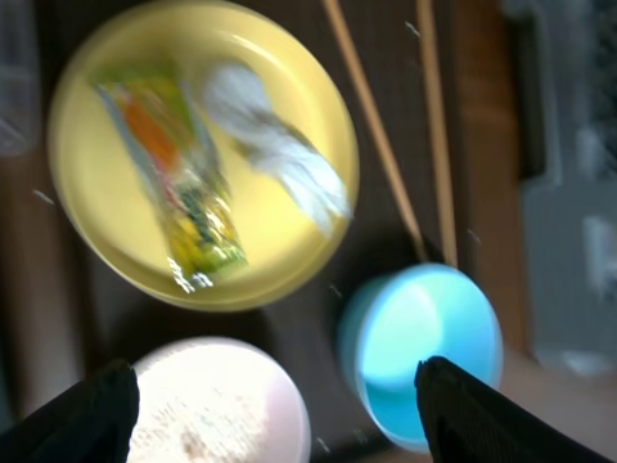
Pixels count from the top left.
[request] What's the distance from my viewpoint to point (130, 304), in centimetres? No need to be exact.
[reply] 24 centimetres
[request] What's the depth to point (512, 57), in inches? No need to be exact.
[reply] 15 inches
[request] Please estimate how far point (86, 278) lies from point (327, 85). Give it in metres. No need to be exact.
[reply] 0.20 metres
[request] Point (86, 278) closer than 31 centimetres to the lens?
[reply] yes
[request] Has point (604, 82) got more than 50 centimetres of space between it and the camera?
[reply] no
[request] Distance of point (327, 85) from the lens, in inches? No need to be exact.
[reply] 11 inches
